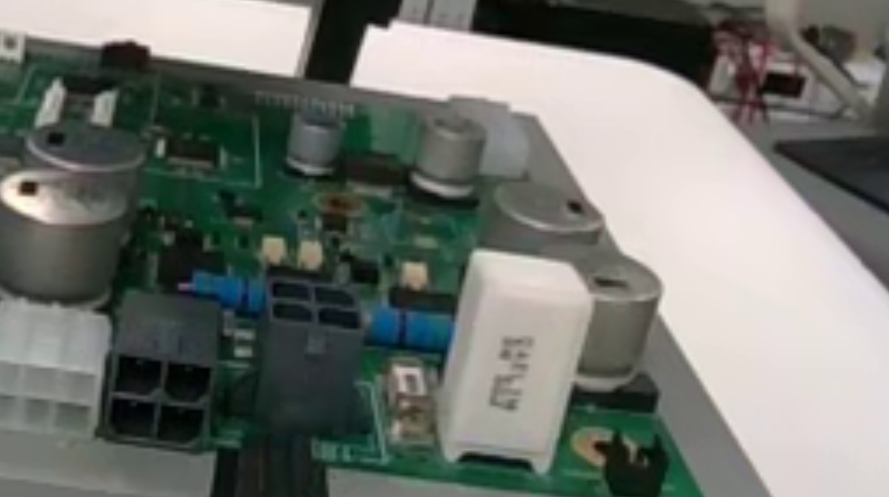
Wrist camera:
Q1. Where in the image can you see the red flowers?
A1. No red flowers in view, so I can't say.

Q2. Do you see a black socket anywhere? True or false?
A2. True

Q3. Does this frame include the board? True or false?
A3. True

